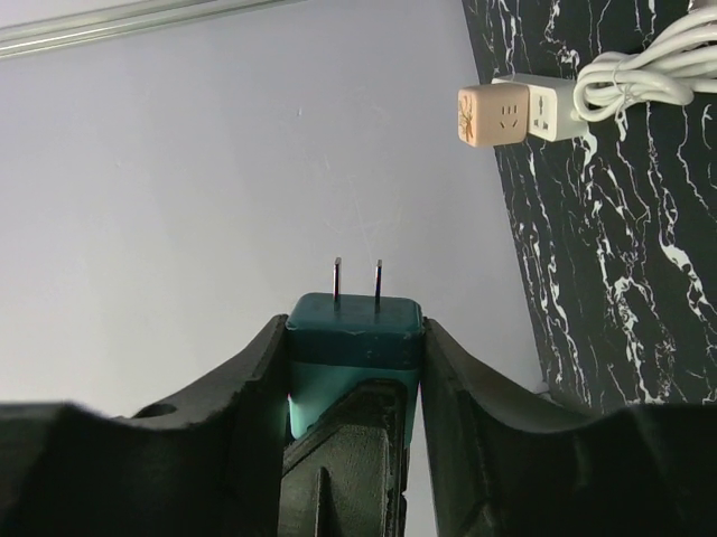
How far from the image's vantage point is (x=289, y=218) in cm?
70.9

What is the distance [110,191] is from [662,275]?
29.60 inches

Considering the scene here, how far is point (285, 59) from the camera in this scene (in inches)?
27.66

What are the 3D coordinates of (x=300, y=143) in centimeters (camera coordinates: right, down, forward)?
(-10.0, -20.9, 70.6)

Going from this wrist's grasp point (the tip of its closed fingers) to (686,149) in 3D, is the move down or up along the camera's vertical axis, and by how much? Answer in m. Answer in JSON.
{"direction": "up", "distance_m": 0.105}

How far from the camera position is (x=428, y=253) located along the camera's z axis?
71.2 cm

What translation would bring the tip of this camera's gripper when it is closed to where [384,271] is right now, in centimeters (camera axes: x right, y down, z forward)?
(3.7, -2.3, 56.3)

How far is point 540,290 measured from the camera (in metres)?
0.594

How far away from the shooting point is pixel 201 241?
70.8 cm

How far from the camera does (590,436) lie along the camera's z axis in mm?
42

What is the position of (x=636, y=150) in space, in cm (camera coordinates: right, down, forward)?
(22.0, -9.9, 34.8)

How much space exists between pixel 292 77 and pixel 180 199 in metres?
0.267

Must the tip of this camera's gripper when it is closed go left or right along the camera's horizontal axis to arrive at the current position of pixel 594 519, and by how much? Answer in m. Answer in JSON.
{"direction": "right", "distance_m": 0.026}

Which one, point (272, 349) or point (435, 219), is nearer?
point (272, 349)

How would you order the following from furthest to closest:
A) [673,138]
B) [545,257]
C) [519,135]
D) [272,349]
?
1. [545,257]
2. [519,135]
3. [673,138]
4. [272,349]

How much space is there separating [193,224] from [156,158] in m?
0.122

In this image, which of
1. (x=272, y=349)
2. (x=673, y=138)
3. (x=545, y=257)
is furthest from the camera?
(x=545, y=257)

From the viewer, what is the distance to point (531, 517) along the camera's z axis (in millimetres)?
58

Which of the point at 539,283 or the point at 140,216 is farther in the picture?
the point at 140,216

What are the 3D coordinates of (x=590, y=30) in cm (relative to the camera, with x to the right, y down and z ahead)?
(19.6, -20.8, 37.2)

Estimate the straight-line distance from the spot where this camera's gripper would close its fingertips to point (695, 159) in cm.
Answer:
28.6

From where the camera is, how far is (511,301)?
0.715m

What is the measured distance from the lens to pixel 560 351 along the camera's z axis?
57.0cm

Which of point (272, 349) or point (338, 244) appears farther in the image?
point (338, 244)

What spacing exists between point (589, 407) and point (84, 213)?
0.789 meters

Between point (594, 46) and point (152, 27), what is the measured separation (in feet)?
2.137

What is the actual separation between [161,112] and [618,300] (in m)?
0.697
